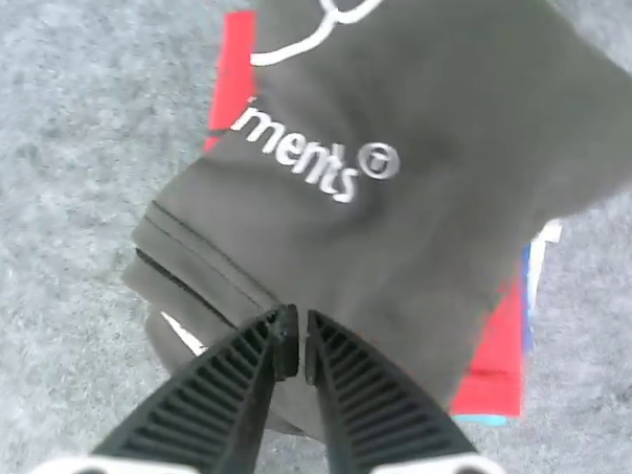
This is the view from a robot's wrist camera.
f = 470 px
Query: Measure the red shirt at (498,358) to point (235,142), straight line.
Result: approx 0.139 metres
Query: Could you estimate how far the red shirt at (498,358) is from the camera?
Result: About 0.192 metres.
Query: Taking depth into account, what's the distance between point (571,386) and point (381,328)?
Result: Approximately 0.174 metres.
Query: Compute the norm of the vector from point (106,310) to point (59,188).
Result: Roughly 0.069 metres.
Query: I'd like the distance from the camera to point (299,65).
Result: 0.187 metres.
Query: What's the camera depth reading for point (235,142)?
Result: About 0.194 metres from the camera.
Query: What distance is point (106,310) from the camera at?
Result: It's 0.263 metres away.
